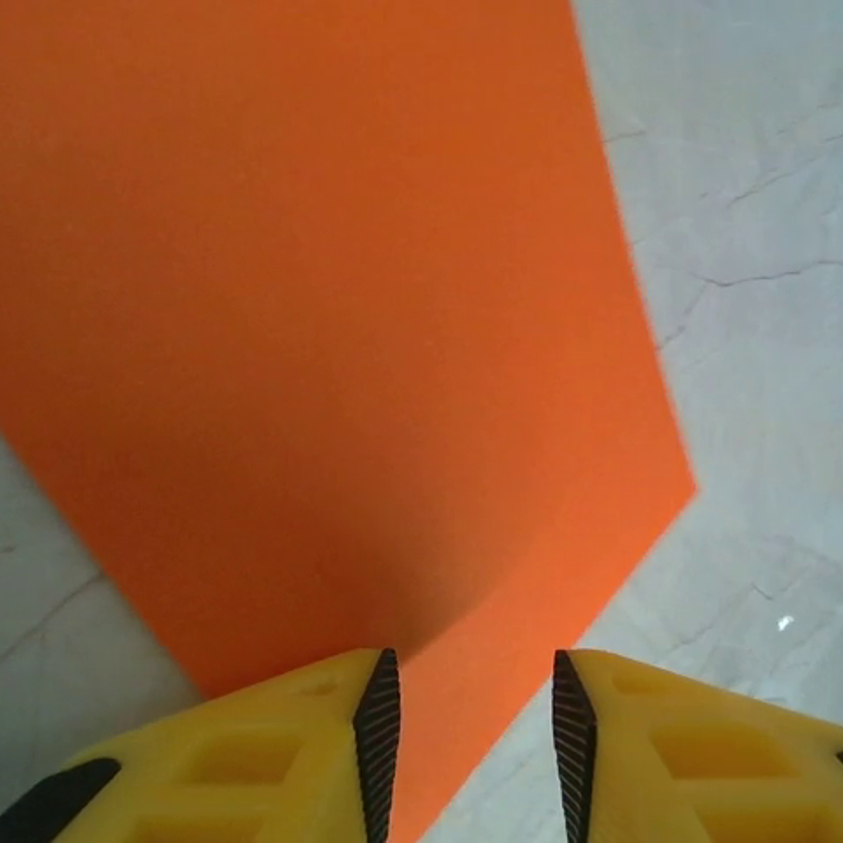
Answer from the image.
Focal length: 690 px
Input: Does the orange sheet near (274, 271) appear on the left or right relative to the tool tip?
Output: left
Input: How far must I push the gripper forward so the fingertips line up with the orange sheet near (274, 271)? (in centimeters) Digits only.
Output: 1.0
